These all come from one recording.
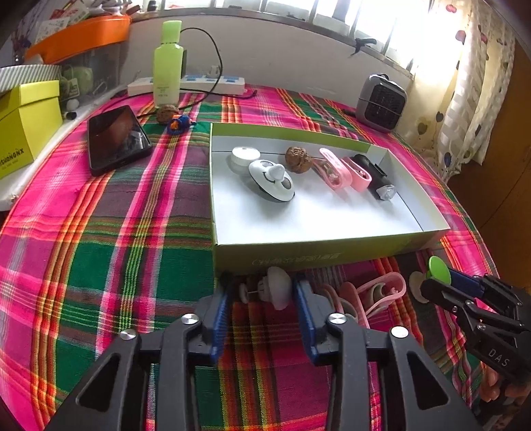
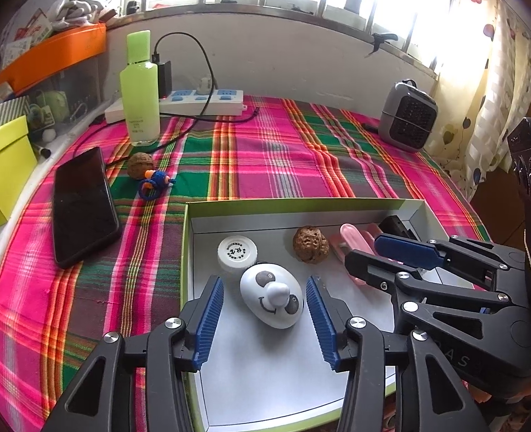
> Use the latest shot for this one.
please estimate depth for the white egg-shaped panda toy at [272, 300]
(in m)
0.119m
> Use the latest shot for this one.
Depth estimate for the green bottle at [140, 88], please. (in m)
0.192m
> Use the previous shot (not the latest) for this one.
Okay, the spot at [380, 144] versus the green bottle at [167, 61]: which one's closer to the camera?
the green bottle at [167, 61]
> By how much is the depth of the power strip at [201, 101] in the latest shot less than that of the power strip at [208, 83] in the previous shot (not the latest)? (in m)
0.045m
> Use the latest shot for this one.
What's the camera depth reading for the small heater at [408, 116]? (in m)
0.314m
